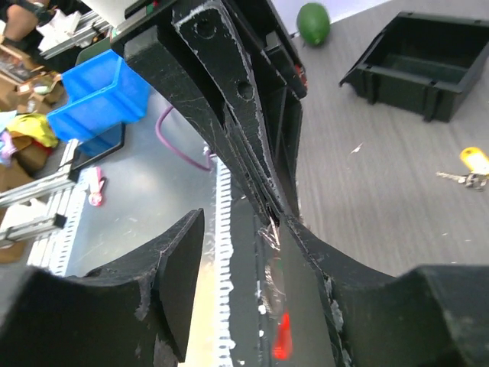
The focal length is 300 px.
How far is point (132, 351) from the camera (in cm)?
6.5
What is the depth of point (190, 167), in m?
0.578
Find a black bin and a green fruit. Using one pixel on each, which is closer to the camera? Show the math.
Black bin: pixel (422, 65), depth ≈ 48.1 cm
Green fruit: pixel (313, 18), depth ≈ 55.8 cm
Depths: 48.1 < 55.8
Closer to the camera: black bin
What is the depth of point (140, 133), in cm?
69.1
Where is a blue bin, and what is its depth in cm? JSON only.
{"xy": [108, 95], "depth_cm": 63.6}
